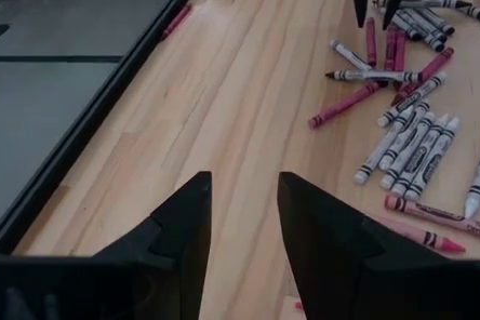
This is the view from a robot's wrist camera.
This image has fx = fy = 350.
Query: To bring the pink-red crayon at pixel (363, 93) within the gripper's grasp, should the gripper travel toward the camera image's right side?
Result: yes
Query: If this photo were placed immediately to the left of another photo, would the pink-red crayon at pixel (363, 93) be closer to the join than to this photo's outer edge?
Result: yes
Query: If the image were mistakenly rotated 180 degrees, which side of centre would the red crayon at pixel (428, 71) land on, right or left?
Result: left
